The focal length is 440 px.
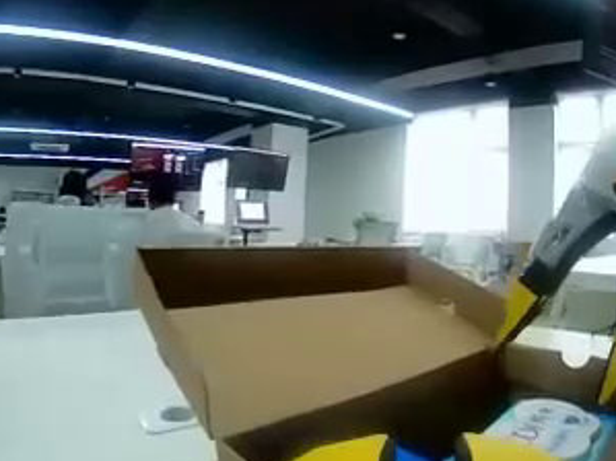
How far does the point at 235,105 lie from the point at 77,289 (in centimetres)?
479.6

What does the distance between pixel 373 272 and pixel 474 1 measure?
327.7cm

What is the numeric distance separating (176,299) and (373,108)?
17.284 feet

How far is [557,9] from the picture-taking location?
2751mm

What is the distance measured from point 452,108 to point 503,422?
17.552ft

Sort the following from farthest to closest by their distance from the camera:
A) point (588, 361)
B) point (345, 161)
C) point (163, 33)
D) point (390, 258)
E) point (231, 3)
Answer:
point (345, 161) → point (163, 33) → point (231, 3) → point (390, 258) → point (588, 361)

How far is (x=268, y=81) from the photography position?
486.6cm

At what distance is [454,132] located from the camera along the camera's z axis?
16.484 ft

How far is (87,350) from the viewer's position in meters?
0.620

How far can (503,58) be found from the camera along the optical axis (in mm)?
3848

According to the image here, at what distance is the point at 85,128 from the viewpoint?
5396mm

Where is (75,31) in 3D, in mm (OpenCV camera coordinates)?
(-2163, -1703, 3142)

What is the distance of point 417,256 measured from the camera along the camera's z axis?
1.532ft

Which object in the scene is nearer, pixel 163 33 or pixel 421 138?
pixel 163 33

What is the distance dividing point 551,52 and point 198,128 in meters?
4.746

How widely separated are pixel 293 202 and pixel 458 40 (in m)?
3.112

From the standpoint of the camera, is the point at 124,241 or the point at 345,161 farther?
the point at 345,161

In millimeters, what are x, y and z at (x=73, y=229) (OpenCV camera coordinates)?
(-635, -9, 1035)

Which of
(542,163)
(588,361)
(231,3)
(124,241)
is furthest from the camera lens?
(542,163)

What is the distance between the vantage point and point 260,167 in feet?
12.607

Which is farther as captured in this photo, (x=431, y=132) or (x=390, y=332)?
(x=431, y=132)

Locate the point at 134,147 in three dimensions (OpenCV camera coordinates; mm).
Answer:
(-1403, -651, 3219)

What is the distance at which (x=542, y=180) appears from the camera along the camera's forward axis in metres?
4.262
